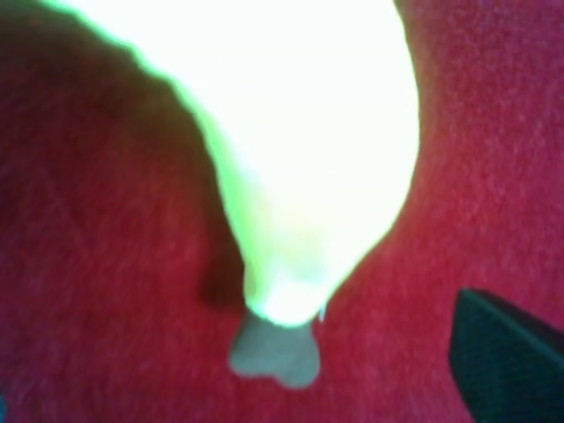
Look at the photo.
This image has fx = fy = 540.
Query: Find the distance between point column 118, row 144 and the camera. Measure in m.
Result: 0.134
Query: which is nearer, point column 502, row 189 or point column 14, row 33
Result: point column 14, row 33
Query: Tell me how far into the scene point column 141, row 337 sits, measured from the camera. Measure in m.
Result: 0.156
